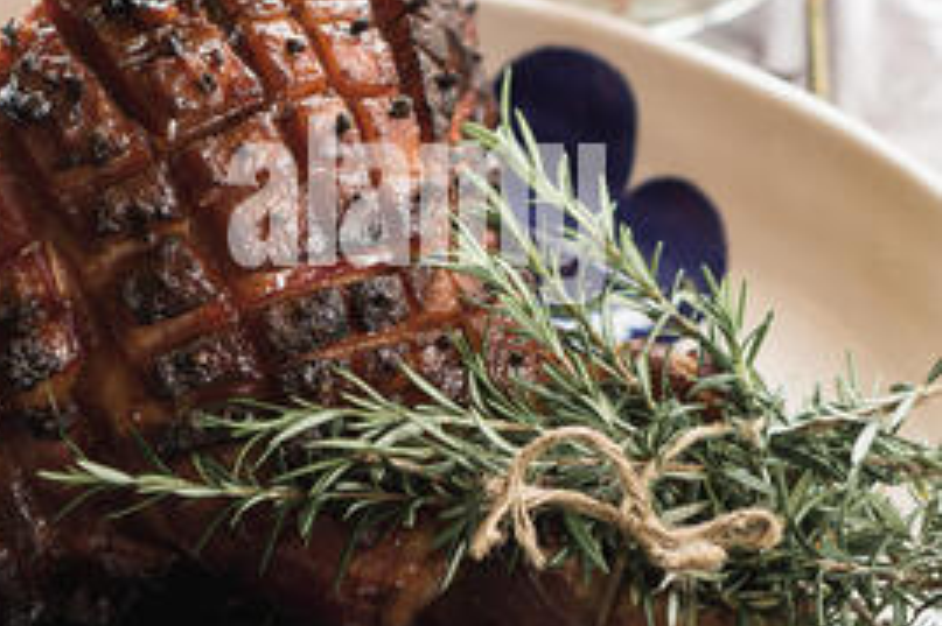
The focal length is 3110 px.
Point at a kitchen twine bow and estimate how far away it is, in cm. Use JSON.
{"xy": [628, 508], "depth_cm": 78.6}
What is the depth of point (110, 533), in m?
0.841
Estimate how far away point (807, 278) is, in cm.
98.7
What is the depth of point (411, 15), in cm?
88.0
